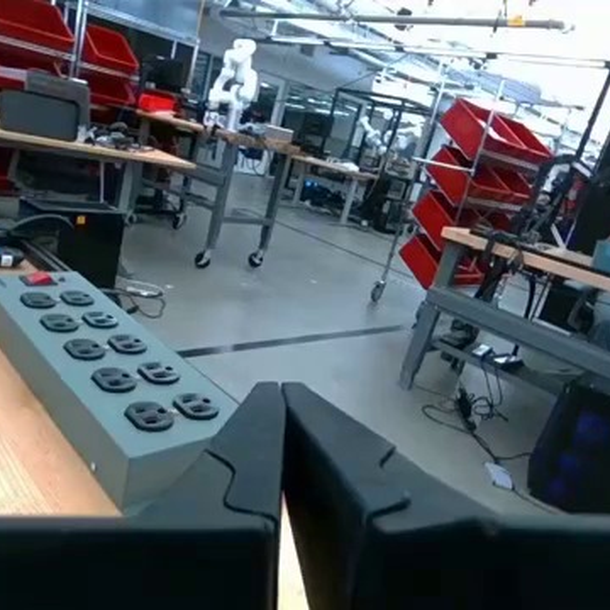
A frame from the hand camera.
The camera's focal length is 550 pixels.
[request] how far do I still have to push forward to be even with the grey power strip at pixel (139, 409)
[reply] ~0.225 m
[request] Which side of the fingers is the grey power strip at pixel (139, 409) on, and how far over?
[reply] Left 0.069 m
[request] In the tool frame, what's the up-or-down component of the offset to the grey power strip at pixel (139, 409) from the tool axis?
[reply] Down 0.138 m
